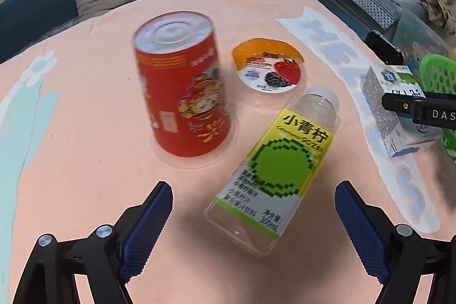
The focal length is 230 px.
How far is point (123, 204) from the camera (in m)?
0.181
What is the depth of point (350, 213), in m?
0.091
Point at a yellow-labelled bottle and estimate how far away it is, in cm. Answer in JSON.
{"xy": [253, 210], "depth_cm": 14.6}
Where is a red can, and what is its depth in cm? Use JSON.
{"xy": [174, 46], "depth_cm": 13.0}
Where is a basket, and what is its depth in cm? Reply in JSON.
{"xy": [439, 75], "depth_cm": 36.3}
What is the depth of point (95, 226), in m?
0.164
